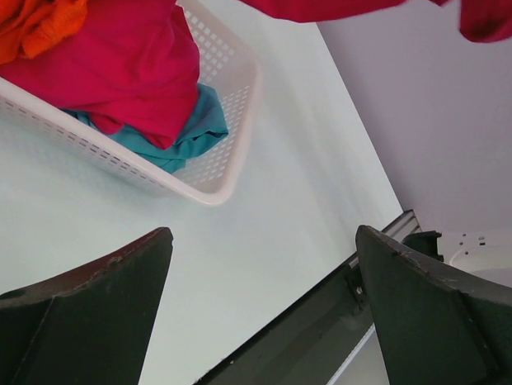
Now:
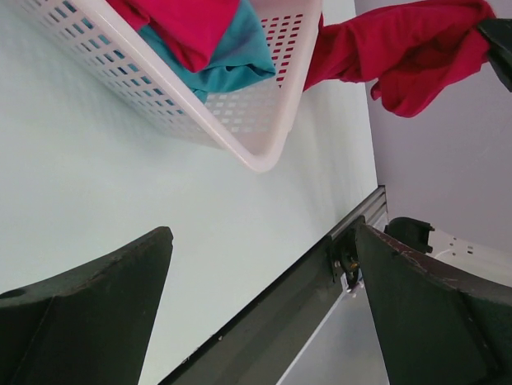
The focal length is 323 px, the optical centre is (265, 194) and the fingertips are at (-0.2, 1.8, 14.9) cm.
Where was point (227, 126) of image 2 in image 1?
[198, 180]
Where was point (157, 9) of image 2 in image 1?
[129, 117]
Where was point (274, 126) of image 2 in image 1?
[228, 170]
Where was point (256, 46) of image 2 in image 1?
[211, 118]
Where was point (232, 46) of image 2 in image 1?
[195, 123]
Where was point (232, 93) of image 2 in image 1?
[202, 155]
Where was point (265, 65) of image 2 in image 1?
[219, 129]
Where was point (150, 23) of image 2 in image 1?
[126, 126]
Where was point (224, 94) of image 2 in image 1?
[197, 157]
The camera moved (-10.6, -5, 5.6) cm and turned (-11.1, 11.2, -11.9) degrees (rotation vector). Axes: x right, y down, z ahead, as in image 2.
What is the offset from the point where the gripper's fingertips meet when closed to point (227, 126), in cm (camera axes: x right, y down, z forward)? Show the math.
Match in image 1: (198, 180)
Lens distortion: small
Corrected for the turn = (198, 180) rotated by (11.1, -11.2, 11.9) degrees = (137, 91)
Disparity in x = 137 - 227 = -90 px
Pixels from centre = 137 - 265 = -128 px
Depth = (focal length * move right - pixels from centre * move ahead) / disparity = (323 * (-10.6) - (-128) * 5.6) / (-90) = (-3423.8 - (-716.8)) / (-90) = -2707 / (-90) = 30.1 cm
Right of the camera = (x - centre x) * depth / focal length = (227 - 265) * 30.1 / 323 = -3.5 cm
Down from the camera = (y - centre y) * depth / focal length = (126 - 194) * 30.1 / 323 = -6.3 cm
From the fingertips = (right, down, depth) - fingertips = (-3.5, -6.3, 30.1) - (-0.2, 1.8, 14.9) = (-3.3, -8.1, 15.2) cm
Would the fingertips close on that exact spot? no
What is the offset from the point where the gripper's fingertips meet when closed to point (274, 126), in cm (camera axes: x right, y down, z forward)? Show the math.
Match in image 1: (228, 170)
Lens distortion: small
Corrected for the turn = (228, 170) rotated by (11.1, -11.2, 11.9) degrees = (172, 88)
Disparity in x = 172 - 274 = -102 px
Pixels from centre = 172 - 265 = -93 px
Depth = (focal length * move right - pixels from centre * move ahead) / disparity = (323 * (-10.6) - (-93) * 5.6) / (-102) = (-3423.8 - (-520.8)) / (-102) = -2903 / (-102) = 28.5 cm
Right of the camera = (x - centre x) * depth / focal length = (274 - 265) * 28.5 / 323 = 0.8 cm
Down from the camera = (y - centre y) * depth / focal length = (126 - 194) * 28.5 / 323 = -6.0 cm
From the fingertips = (right, down, depth) - fingertips = (0.8, -6.0, 28.5) - (-0.2, 1.8, 14.9) = (1.0, -7.8, 13.6) cm
Would the fingertips close on that exact spot? no
